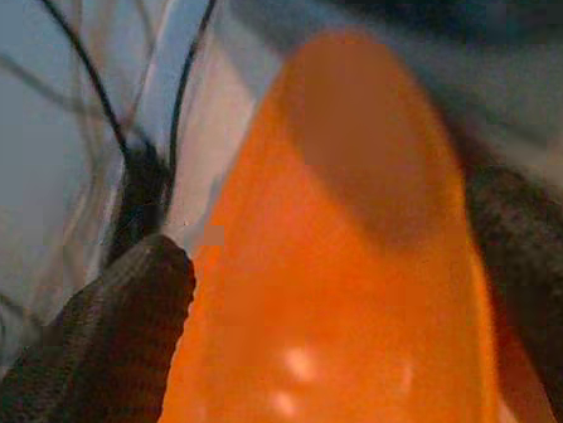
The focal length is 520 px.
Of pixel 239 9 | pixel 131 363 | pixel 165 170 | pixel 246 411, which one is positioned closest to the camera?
pixel 131 363

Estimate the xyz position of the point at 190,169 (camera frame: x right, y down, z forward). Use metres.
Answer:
(-0.071, -0.033, 0.406)

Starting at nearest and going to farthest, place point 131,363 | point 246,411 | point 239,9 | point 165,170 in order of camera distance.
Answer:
1. point 131,363
2. point 246,411
3. point 239,9
4. point 165,170

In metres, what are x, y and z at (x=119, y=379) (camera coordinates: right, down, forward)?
(-0.023, 0.024, 0.073)

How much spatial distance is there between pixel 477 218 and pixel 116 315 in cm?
6.2

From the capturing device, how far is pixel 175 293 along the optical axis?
3.91 inches

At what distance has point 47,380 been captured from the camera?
64 mm

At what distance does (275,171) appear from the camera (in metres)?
0.224

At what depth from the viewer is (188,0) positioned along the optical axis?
1.472 ft

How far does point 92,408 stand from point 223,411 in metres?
0.158

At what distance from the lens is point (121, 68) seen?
1.542 feet

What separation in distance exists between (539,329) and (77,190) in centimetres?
48.7

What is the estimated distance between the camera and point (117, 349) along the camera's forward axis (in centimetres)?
7.4

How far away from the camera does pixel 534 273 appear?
7.2cm

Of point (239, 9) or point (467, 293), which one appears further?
point (239, 9)

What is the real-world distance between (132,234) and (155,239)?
0.375 metres

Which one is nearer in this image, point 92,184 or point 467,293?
point 467,293

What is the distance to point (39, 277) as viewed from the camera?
0.534m

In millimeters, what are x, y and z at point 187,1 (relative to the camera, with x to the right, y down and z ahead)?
(-81, -181, 449)

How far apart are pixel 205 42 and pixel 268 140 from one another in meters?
0.245

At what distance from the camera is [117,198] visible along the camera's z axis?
492mm

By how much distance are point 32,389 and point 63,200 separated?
0.474 metres

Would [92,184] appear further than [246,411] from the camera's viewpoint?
Yes
